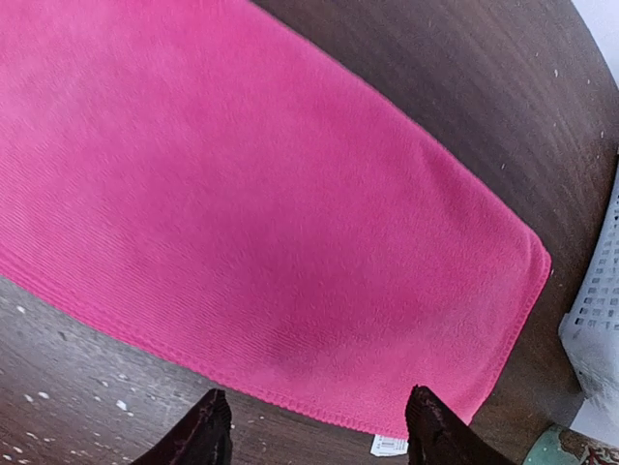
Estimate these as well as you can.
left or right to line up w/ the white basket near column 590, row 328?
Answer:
right
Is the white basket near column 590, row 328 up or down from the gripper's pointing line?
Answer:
down
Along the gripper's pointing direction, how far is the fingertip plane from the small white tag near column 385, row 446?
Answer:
3.5 centimetres
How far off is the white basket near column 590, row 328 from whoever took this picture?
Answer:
18.9 centimetres
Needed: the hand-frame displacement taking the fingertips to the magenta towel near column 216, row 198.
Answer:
left: 4.0 centimetres, then up: 4.9 centimetres, then forward: 5.5 centimetres
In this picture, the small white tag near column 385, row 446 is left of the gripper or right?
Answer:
right
